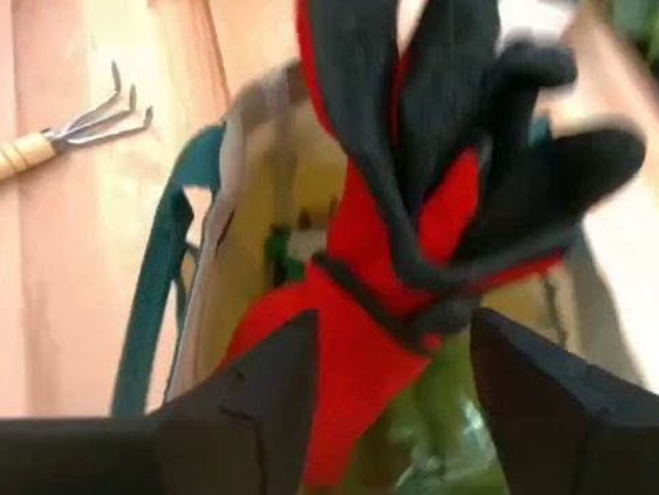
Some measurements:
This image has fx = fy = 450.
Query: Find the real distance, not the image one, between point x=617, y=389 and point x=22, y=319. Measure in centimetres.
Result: Roughly 28.7 centimetres in a straight line.
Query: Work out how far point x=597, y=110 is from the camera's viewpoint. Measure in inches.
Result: Approximately 14.9 inches.
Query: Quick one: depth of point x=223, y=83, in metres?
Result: 0.336 metres from the camera.
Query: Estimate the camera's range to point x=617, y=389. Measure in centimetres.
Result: Depth: 6.4 centimetres.
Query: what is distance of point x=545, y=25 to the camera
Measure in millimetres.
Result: Roughly 342 millimetres.
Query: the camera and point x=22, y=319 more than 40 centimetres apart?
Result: Nope.
